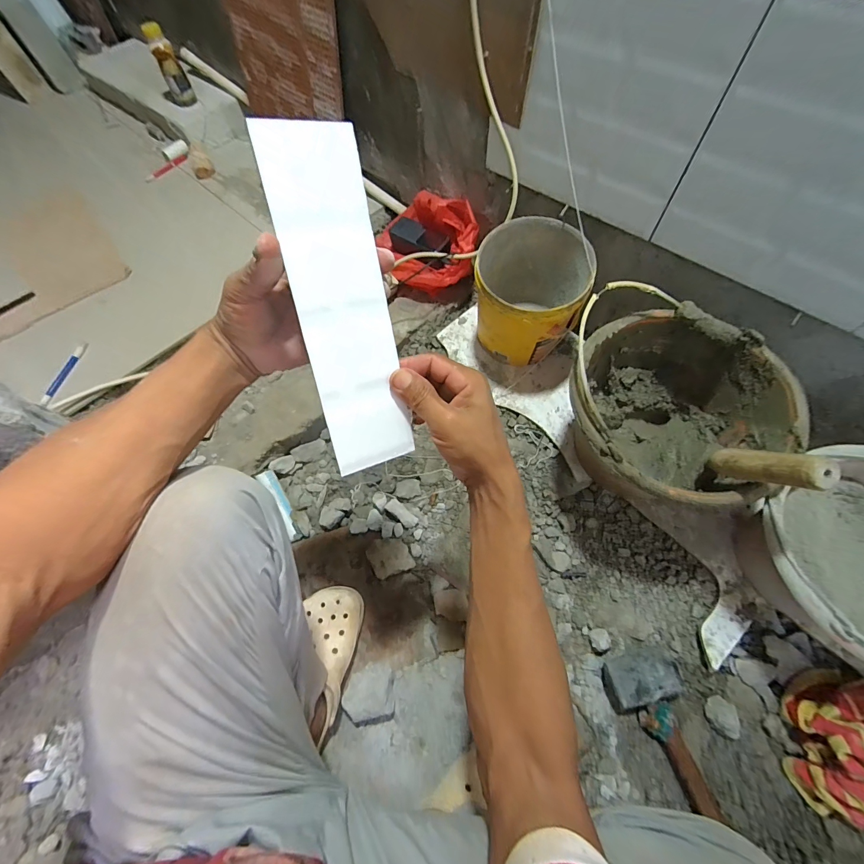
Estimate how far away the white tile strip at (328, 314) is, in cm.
28.8
